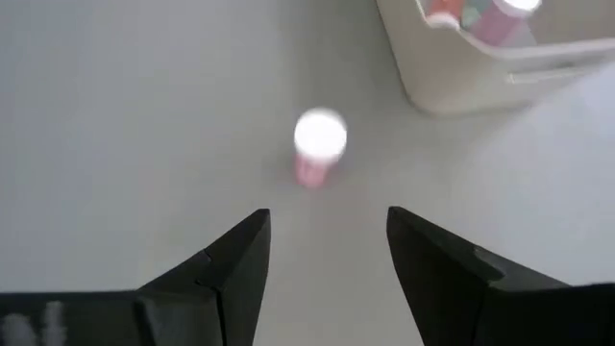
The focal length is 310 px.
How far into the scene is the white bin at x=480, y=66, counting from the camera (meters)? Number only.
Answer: 0.161
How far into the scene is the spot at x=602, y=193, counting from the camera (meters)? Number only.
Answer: 0.219
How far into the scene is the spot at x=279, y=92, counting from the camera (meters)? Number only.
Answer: 0.225
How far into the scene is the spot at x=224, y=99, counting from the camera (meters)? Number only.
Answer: 0.221
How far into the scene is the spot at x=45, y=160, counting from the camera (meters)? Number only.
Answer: 0.199
